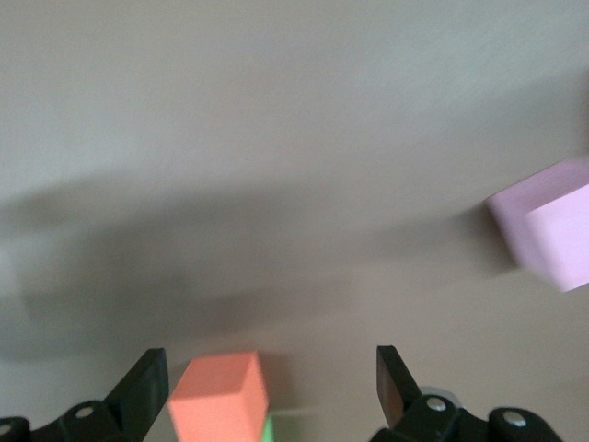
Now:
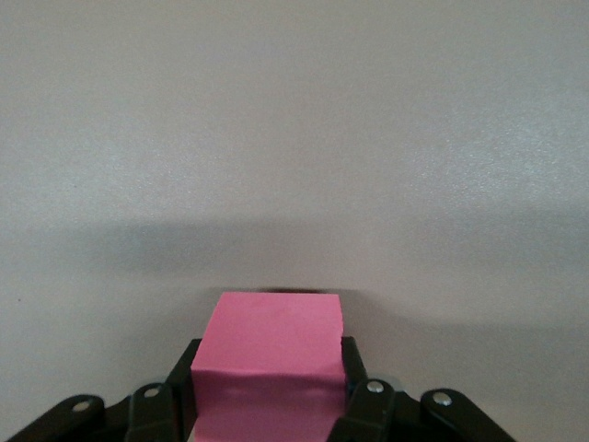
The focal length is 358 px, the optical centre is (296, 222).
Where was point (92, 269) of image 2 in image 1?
[53, 248]
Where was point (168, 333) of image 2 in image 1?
[115, 276]
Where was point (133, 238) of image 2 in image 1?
[73, 221]
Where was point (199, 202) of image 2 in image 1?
[106, 187]
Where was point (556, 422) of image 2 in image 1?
[358, 269]
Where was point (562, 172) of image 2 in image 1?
[323, 114]
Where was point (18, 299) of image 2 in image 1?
[12, 279]
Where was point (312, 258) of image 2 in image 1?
[188, 206]
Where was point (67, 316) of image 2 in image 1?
[48, 282]
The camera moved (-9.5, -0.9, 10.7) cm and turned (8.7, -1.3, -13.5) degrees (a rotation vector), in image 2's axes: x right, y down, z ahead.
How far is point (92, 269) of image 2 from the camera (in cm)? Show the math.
Same point in image 1: (53, 248)
Lens distortion: small
Without the rotation = (53, 248) rotated by (-8.7, 1.3, 13.5) degrees = (56, 245)
Disparity in x = 56 - 92 = -36 px
Pixels from centre = 56 - 296 = -240 px
Depth = (focal length * move right - pixels from centre * move ahead) / disparity = (358 * (-9.5) - (-240) * 10.7) / (-36) = (-3401 - (-2568)) / (-36) = -833 / (-36) = 23.1 cm
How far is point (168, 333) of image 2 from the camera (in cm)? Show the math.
Same point in image 1: (115, 276)
Lens distortion: small
Without the rotation = (115, 276) rotated by (-8.7, 1.3, 13.5) degrees = (106, 288)
Disparity in x = 106 - 168 = -62 px
Pixels from centre = 106 - 296 = -190 px
Depth = (focal length * move right - pixels from centre * move ahead) / disparity = (358 * (-9.5) - (-190) * 10.7) / (-62) = (-3401 - (-2033)) / (-62) = -1368 / (-62) = 22.1 cm
